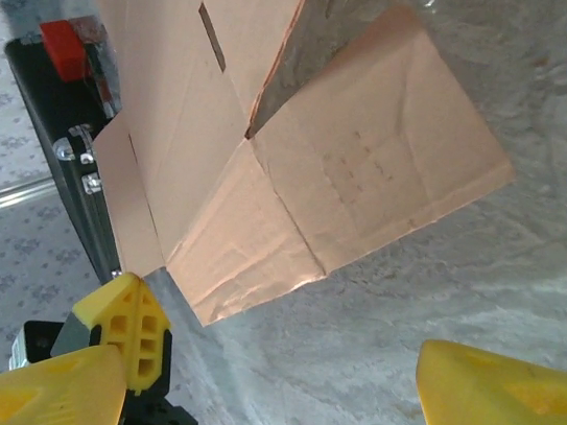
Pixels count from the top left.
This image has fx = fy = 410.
is the spot at pixel (419, 374) more distant from the lens than the spot at pixel (465, 340)
Answer yes or no.
No.
Is the distance from the camera to the spot at pixel (486, 274) greater than the distance to the spot at pixel (393, 409)? Answer yes or no.
No.
What's the depth to the spot at pixel (72, 346)? Use inches.
Around 8.6 inches.
Where along the depth axis is the spot at pixel (553, 401), counting from the camera? Use inches.
Around 2.9 inches.
Depth estimate for the spot at pixel (506, 210), please. Use inches.
Around 3.9 inches.
I need the actual distance from the spot at pixel (506, 210) to the spot at pixel (553, 401), not the on-screen one. Use inches.
Around 1.7 inches.
